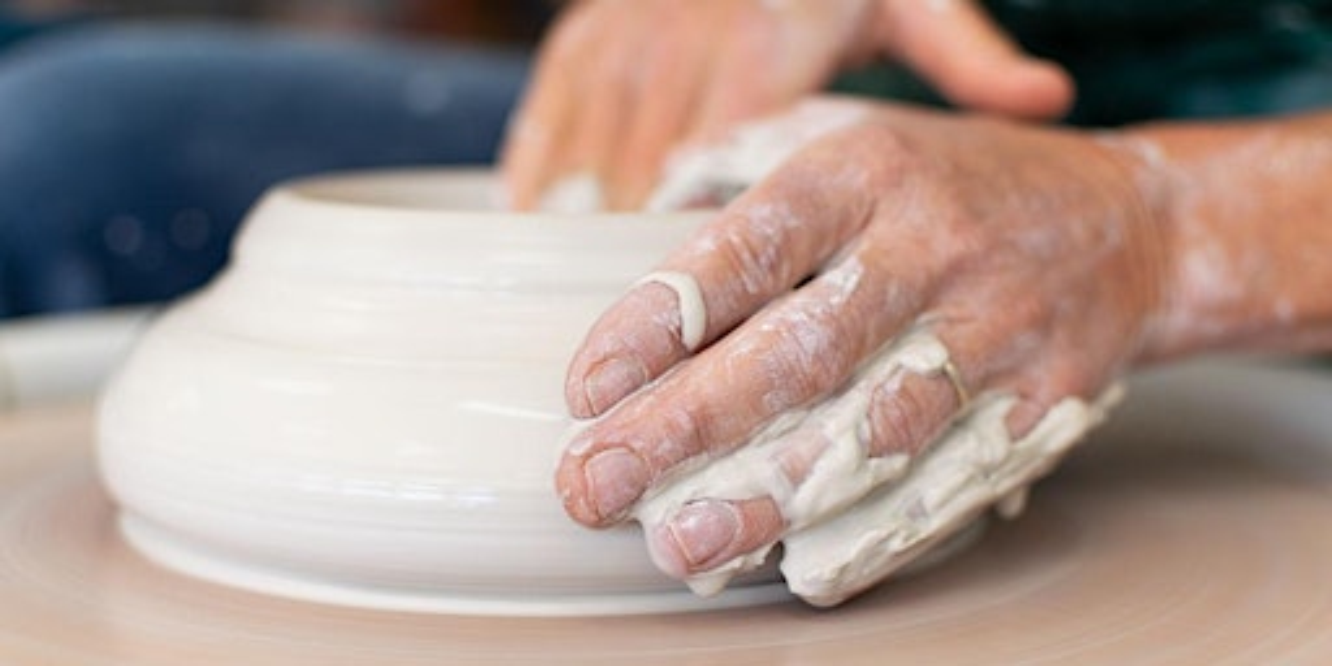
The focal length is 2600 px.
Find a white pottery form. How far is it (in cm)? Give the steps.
Position in the image: (386, 407)
Endpoints: (100, 422), (771, 578)
Size in pixels = √((771 − 100)² + (578 − 422)²) = 689 px
Physical size ≈ 20.5 cm
Depth = focal length × physical size ÷ size in pixels = 2600 × 20.5 ÷ 689 = 77.4 cm
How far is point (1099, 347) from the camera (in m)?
0.813
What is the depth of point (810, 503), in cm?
71.7
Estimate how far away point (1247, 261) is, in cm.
87.7
